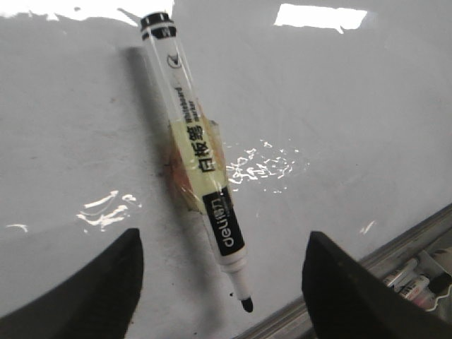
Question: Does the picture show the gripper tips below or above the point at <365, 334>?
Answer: above

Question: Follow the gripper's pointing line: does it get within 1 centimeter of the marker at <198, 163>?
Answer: nope

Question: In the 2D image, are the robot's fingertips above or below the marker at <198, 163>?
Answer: below

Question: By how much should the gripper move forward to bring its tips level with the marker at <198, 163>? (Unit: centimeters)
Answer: 3.7

